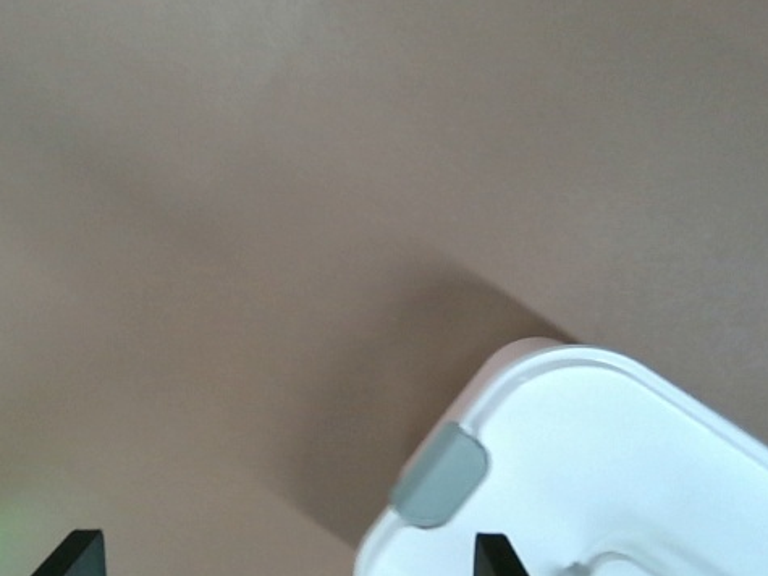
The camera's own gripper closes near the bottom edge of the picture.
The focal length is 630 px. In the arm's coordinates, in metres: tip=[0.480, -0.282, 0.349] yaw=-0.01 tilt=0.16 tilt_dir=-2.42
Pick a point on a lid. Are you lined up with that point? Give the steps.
Lid: pixel (649, 516)
Going straight down, the gripper lands at: (368, 319)
Offset right in the picture ≈ 0.169 m
Offset up in the picture ≈ -0.086 m
Picture right, in the arm's axes = (cos(yaw), sin(yaw)) = (cos(-0.01), sin(-0.01)) = (1.000, -0.010)
Picture up, in the arm's axes = (-sin(yaw), cos(yaw)) = (0.010, 1.000)
Move = offset right * picture right + offset up * picture up = 0.169 * (1.000, -0.010) + (-0.086) * (0.010, 1.000) = (0.168, -0.088) m
Goal = tip + move = (0.480, -0.282) + (0.168, -0.088) = (0.648, -0.370) m
Length of the move = sqrt(0.168^2 + (-0.088)^2) = 0.190 m
Lined up (within 0.02 m)? 0.190 >= 0.02, so no
